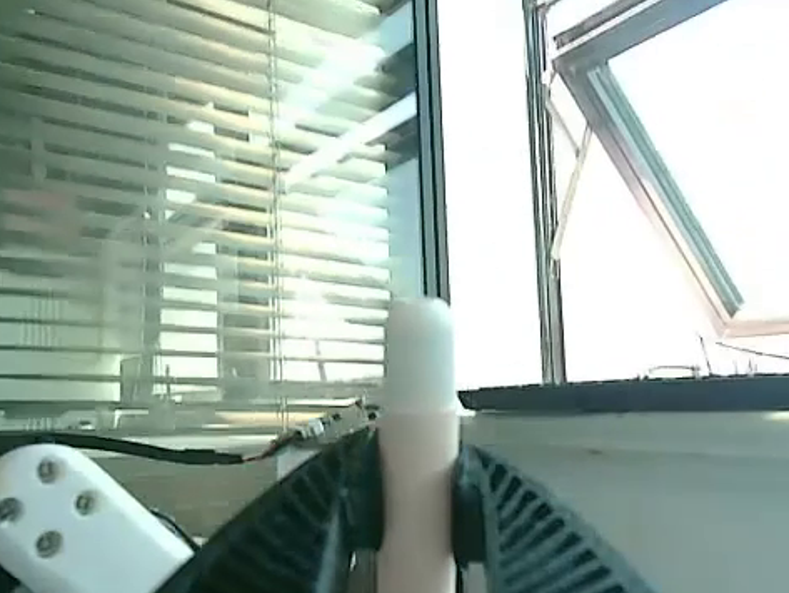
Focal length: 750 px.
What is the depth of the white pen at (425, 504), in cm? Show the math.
True size ≈ 1.1 cm
Opposite edges: (383, 503), (450, 505)
Apparent size = √((450 - 383)² + (505 - 503)²) = 67 px
Depth = focal length · true size / apparent size = 750 · 1.1 / 67 = 12.3 cm
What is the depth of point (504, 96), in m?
0.929
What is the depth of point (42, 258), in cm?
64.8
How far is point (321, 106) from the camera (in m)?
0.819
